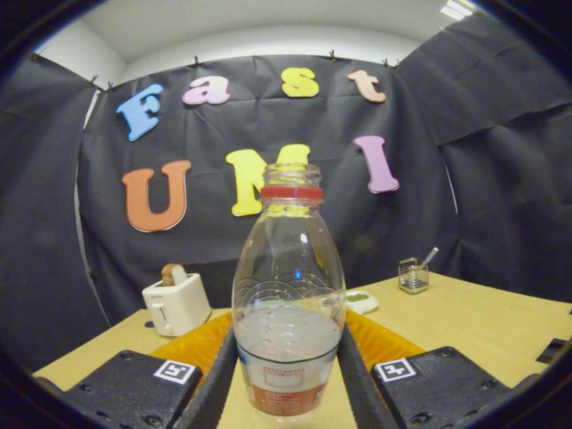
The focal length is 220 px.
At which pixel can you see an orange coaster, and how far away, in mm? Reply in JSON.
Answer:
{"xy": [382, 341], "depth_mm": 87}

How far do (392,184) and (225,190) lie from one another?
2.270ft

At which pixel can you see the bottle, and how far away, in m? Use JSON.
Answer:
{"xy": [287, 300], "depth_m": 0.092}

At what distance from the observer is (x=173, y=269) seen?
56.8 centimetres

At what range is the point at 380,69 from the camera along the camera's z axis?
0.988m

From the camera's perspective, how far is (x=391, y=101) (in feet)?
3.071

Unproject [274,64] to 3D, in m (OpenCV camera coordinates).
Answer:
(-0.061, -0.933, 0.919)

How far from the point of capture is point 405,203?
874mm

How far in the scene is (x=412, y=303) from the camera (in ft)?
1.669

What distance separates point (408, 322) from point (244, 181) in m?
0.757

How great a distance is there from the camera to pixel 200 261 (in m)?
0.758

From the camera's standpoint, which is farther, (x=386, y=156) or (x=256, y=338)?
(x=386, y=156)

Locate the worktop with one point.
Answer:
(478, 320)

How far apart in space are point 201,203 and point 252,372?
0.778 meters

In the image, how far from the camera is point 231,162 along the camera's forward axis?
833 mm

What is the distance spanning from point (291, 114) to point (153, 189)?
688 millimetres

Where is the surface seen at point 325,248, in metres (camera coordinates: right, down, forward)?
(0.019, 0.018, 0.103)

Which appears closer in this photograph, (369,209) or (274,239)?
(274,239)

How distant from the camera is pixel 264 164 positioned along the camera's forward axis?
84.7 cm

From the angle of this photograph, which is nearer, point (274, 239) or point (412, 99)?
point (274, 239)
